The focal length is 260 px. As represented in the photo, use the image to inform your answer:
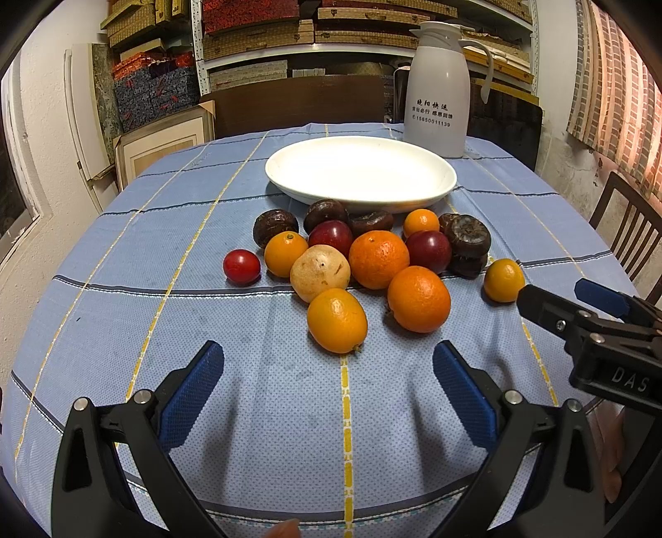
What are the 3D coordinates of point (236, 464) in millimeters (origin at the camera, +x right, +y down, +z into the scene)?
(-51, 108, 107)

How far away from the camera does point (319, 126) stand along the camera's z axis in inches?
23.87

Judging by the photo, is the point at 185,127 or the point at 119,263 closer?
the point at 119,263

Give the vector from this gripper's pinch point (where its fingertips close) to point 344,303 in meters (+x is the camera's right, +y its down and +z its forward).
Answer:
(0.011, -0.017, 0.021)

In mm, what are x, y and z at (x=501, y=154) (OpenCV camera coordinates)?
(422, -287, 460)

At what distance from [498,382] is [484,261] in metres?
0.108

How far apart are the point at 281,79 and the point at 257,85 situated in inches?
4.58

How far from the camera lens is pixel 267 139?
545 millimetres

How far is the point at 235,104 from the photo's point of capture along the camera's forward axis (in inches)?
38.19

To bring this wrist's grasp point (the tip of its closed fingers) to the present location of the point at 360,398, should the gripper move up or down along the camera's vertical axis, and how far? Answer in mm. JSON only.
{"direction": "down", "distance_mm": 41}

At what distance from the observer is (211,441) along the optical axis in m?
0.116

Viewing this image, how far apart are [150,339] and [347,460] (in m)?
0.172

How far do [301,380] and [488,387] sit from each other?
0.111 meters

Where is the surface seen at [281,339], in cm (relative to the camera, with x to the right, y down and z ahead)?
(-3.2, 4.6, 17.1)

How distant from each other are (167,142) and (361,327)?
136.7 centimetres

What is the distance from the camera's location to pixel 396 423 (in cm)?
12.5

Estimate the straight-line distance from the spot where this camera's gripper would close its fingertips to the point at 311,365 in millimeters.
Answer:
37

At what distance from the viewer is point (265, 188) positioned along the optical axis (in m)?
0.341

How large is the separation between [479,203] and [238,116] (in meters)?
1.152

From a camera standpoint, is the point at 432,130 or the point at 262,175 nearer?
the point at 262,175

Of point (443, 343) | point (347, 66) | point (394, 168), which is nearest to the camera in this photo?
point (443, 343)

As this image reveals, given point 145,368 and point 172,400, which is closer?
point 172,400

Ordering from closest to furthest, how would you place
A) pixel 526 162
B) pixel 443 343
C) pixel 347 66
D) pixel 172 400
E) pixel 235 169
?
pixel 172 400 → pixel 443 343 → pixel 235 169 → pixel 347 66 → pixel 526 162

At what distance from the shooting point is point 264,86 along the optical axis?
93.8 centimetres

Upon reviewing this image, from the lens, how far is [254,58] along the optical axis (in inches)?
34.25

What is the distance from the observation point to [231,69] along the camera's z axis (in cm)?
88.6

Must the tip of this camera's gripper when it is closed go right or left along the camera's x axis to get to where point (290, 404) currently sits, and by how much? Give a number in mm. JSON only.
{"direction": "left", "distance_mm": 22}
